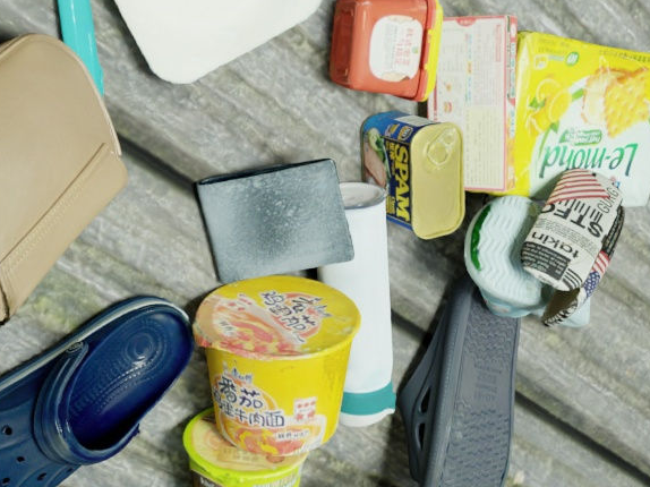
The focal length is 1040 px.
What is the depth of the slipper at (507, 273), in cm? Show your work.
Edge pixels: (501, 196), (573, 328)
True size parallel to the image plane: about 14.7 cm
Size in the image = sqrt((573 - 501)^2 + (328 - 196)^2) = 150 px
Depth = focal length * true size / size in the image = 1040 * 14.7 / 150 = 101.9 cm
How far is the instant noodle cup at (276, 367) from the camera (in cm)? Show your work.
Edge pixels: (276, 276), (276, 458)
True size parallel to the image plane: about 15.6 cm
Size in the image = 458 - 276 = 182 px
Depth = focal length * true size / size in the image = 1040 * 15.6 / 182 = 89.1 cm
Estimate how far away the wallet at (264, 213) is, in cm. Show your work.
Edge pixels: (206, 235), (344, 207)
True size parallel to the image plane: about 12.0 cm
Size in the image = sqrt((344 - 206)^2 + (235 - 207)^2) = 141 px
Depth = focal length * true size / size in the image = 1040 * 12.0 / 141 = 88.5 cm
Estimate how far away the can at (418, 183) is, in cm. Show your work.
Edge pixels: (420, 116), (420, 238)
True size parallel to the image plane: about 10.9 cm
Size in the image = 238 - 116 = 122 px
Depth = focal length * true size / size in the image = 1040 * 10.9 / 122 = 92.9 cm
